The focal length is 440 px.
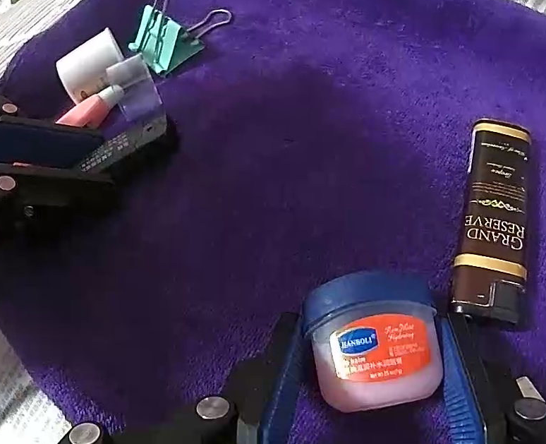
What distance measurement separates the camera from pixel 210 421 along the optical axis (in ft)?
0.255

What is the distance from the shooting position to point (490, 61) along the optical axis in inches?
6.20

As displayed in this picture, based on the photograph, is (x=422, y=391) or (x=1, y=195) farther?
(x=1, y=195)

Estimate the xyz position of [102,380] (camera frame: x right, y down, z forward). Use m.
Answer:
(-0.060, 0.052, 0.134)

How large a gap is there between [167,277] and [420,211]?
0.090m

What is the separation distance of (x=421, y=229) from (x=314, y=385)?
0.201 feet

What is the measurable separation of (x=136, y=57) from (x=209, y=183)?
76 mm

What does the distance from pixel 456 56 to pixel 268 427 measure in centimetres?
16.4

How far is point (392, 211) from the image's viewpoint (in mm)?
143

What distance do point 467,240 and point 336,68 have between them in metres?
0.100

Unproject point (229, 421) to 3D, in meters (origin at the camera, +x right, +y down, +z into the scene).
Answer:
(-0.010, 0.038, 0.078)

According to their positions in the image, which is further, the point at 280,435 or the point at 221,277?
the point at 221,277

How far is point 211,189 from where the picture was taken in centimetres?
16.2

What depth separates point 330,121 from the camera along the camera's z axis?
16.8 cm

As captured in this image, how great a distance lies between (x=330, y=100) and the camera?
0.173m

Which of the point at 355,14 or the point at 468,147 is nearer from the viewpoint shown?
the point at 468,147

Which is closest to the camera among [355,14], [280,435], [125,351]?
[280,435]

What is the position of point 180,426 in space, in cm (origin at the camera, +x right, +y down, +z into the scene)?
(-1.9, 3.9, 7.6)

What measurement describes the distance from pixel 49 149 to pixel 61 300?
2.37 inches

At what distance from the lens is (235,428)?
0.079m

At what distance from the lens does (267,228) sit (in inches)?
5.89

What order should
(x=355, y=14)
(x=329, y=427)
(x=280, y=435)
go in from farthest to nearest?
(x=355, y=14) > (x=329, y=427) > (x=280, y=435)

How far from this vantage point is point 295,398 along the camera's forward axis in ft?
0.328
